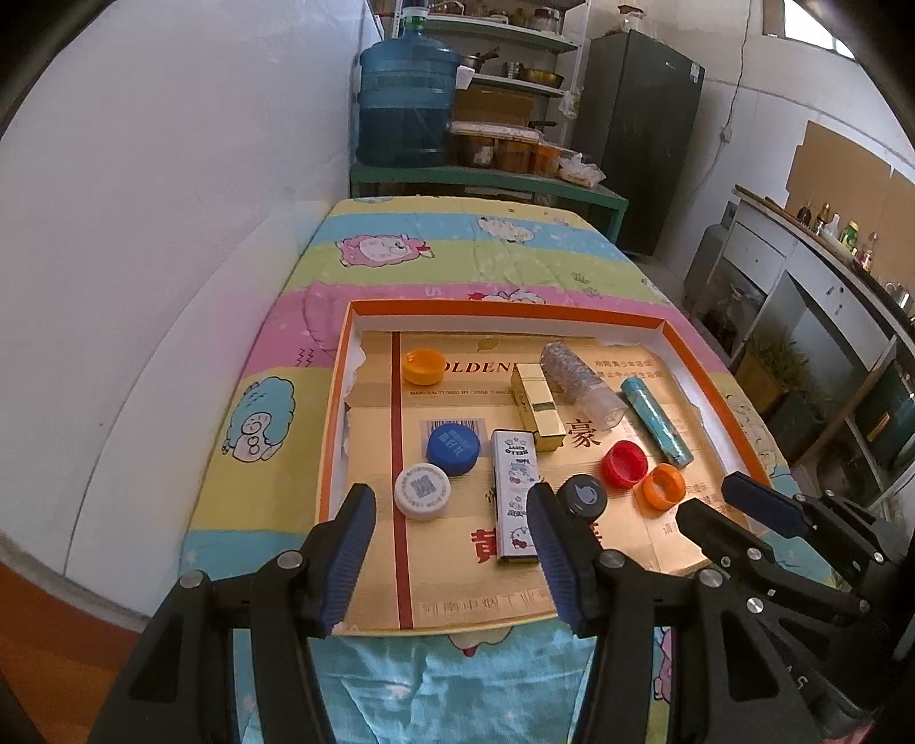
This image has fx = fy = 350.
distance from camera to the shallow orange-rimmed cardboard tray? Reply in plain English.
16.0cm from the camera.
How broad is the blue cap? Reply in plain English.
About 3.0cm, judging by the image.
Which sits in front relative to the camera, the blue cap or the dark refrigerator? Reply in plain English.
The blue cap is closer to the camera.
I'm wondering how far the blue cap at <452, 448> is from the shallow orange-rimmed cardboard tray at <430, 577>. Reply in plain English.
Somewhere around 7.2cm.
